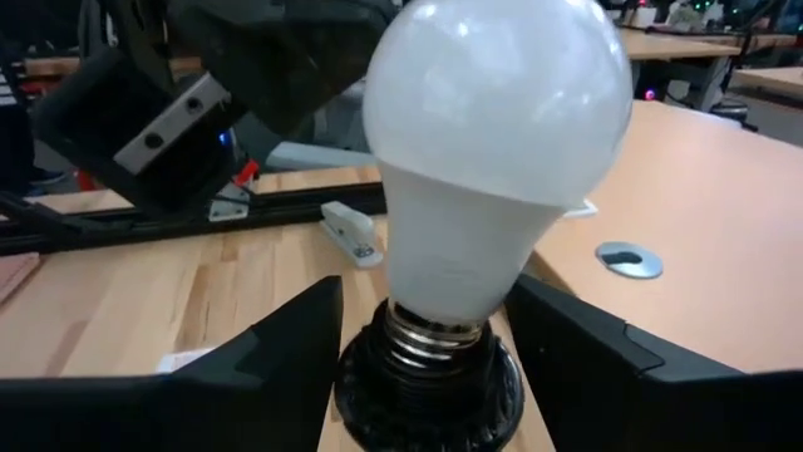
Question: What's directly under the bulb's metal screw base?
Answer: a round black socket

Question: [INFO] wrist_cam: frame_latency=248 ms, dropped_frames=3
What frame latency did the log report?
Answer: The log reported a frame latency of 248 ms.

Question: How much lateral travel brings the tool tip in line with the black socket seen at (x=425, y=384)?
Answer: 0.4 centimetres left.

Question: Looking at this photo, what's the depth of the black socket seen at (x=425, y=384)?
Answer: 9.3 centimetres.

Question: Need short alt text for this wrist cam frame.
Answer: Gripper with light bulb above a workbench

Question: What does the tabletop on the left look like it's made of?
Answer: It looks like light-coloured wood.

